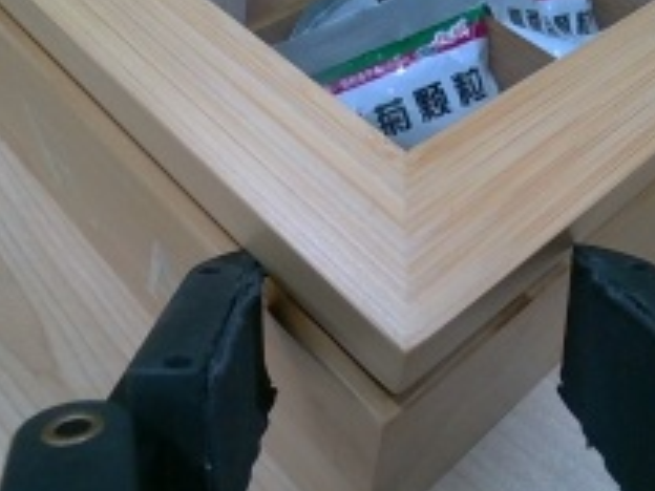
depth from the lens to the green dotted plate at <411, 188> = Not in the image
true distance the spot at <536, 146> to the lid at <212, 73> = 46 millimetres
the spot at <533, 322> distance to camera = 112 millimetres
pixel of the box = <354, 423>
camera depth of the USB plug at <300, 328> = No USB plug visible
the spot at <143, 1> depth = 111 millimetres
